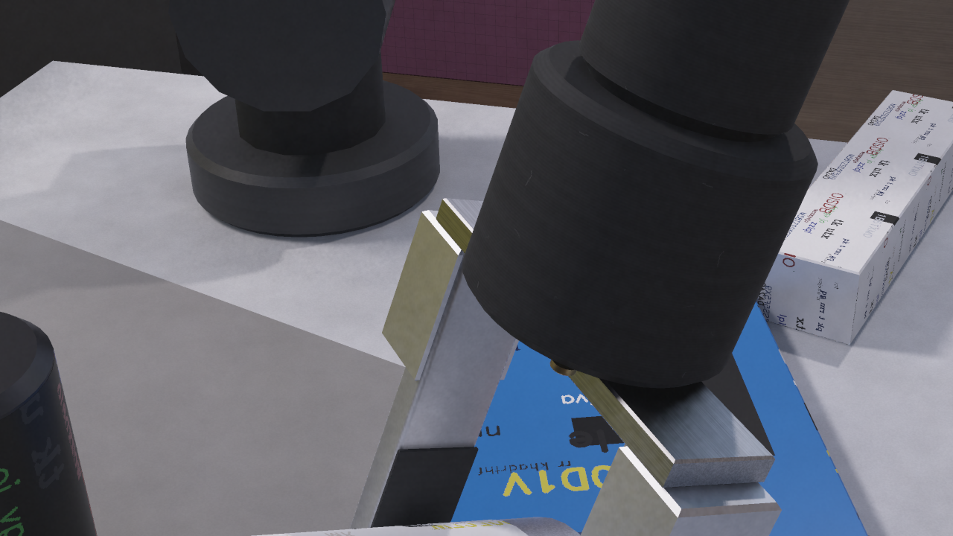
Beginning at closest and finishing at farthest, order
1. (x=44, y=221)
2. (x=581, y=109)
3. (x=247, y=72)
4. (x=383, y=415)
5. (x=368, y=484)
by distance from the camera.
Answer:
(x=581, y=109) < (x=368, y=484) < (x=383, y=415) < (x=247, y=72) < (x=44, y=221)

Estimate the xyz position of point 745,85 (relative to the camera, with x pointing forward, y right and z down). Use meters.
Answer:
(0.225, 0.045, -0.030)

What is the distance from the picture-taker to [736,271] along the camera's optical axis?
0.24 meters

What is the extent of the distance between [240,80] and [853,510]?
1.177 ft

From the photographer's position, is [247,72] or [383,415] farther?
[247,72]

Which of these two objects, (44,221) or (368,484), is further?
(44,221)

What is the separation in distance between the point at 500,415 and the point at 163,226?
0.26 metres

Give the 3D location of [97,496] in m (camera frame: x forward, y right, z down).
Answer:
(0.533, -0.149, 0.090)

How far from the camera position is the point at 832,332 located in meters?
0.61

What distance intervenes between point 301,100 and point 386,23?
0.06 meters

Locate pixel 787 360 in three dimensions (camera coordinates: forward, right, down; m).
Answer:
(0.601, 0.138, 0.041)

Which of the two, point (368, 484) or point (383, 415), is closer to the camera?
point (368, 484)

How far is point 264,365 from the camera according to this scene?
0.60m

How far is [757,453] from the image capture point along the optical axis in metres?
0.24

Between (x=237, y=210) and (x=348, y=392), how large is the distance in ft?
0.53

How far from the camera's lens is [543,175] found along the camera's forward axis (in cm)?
23.5

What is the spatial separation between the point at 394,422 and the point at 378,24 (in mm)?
374

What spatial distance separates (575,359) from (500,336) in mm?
65

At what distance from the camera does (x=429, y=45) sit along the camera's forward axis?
284.8 centimetres

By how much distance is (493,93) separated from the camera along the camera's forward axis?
2.81 m

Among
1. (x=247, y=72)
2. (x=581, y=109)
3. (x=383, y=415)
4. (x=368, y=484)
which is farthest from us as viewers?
(x=247, y=72)

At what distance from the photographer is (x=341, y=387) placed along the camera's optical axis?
0.59 m

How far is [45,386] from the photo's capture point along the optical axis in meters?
0.40
